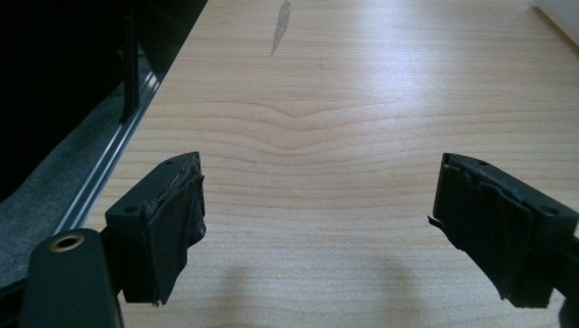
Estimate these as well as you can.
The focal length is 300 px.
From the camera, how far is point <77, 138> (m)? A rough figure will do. 1.14 m from the camera.
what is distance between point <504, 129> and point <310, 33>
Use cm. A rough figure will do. Looks like 15 cm.
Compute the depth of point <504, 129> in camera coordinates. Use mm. I'd estimate 162 mm.
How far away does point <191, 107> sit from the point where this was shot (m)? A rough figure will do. It's roughly 0.18 m from the lens.
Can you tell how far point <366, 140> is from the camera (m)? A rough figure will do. Looks like 0.16 m.
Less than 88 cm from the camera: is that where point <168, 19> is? No
